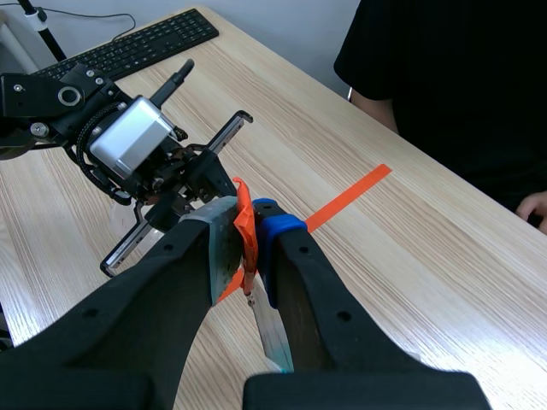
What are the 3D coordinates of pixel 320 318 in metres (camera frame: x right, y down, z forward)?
(0.008, 0.023, 0.066)

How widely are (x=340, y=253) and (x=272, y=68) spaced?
1.367 ft

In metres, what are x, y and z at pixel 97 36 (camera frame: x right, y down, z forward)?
(-0.510, -0.471, 0.930)

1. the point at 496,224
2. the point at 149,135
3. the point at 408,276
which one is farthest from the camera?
the point at 496,224

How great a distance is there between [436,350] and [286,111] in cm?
43.2

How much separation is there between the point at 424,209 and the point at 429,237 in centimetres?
4.3

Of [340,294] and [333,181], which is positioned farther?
[333,181]

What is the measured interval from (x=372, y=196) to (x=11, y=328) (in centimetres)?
50.4

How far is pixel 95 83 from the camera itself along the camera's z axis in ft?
0.85

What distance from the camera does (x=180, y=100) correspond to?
634 mm

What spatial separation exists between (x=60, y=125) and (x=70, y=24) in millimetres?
880

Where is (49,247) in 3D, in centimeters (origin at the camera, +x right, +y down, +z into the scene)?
(-32.7, 6.3, 47.3)

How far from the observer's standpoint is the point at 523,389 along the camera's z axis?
0.34 m

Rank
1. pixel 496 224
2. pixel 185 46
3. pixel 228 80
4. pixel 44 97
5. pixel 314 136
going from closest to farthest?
pixel 44 97 < pixel 496 224 < pixel 314 136 < pixel 228 80 < pixel 185 46

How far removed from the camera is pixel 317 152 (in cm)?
54.0

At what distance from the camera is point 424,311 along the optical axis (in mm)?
393

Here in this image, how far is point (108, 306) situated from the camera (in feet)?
0.21

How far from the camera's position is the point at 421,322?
0.39 metres

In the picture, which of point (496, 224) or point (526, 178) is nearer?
point (496, 224)

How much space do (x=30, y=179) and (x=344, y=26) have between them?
0.79 m

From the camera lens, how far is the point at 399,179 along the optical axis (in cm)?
49.9

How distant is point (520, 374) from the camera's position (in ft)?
1.15
